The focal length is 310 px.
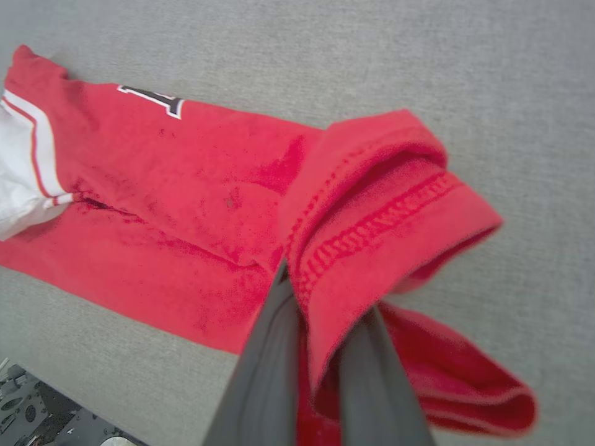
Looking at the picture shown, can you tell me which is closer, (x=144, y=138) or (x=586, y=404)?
(x=586, y=404)

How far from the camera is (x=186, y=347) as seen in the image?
19.0 centimetres

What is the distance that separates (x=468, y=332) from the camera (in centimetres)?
14.1

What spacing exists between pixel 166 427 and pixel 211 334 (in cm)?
7.3

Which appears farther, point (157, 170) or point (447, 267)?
point (157, 170)

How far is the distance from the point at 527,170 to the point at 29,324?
358 millimetres

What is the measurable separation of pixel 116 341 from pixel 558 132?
294mm

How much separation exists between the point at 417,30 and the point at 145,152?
19.7 centimetres

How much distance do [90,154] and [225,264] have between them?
0.14 m

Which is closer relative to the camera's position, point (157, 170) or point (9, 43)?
point (157, 170)

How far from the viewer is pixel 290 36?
20.6cm

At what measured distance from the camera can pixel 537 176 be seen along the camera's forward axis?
14.3 centimetres

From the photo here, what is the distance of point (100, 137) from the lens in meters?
0.23

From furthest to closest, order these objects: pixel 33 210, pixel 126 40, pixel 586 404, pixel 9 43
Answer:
pixel 9 43 > pixel 126 40 > pixel 33 210 > pixel 586 404

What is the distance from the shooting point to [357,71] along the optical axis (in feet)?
0.60

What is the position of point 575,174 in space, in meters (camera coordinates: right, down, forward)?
(0.138, -0.024, 0.138)

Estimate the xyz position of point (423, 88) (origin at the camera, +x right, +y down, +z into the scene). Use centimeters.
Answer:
(7.3, -7.9, 17.0)

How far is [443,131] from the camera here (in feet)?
0.53

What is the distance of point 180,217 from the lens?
194 millimetres

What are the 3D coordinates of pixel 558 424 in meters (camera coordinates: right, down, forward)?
(0.117, 0.091, 0.124)

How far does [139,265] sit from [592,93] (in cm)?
28.2

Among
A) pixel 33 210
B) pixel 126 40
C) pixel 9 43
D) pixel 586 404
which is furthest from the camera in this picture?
pixel 9 43

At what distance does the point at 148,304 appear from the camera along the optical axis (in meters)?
0.20
